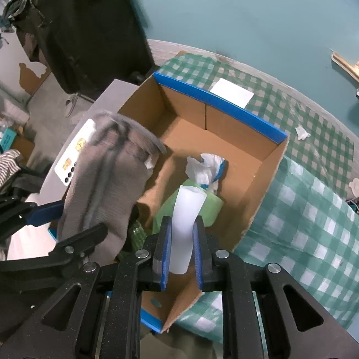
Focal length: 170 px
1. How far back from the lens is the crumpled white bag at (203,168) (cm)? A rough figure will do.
Depth: 25 cm.
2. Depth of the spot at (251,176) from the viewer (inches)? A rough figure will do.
The spot at (251,176) sits about 11 in away.
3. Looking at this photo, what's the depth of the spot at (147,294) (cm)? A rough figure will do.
I'd say 22 cm.
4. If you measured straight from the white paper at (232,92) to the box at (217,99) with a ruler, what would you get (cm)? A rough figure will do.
approx 63 cm
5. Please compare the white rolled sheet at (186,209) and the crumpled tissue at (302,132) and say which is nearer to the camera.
the white rolled sheet
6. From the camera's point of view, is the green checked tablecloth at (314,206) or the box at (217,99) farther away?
I'd go with the green checked tablecloth.
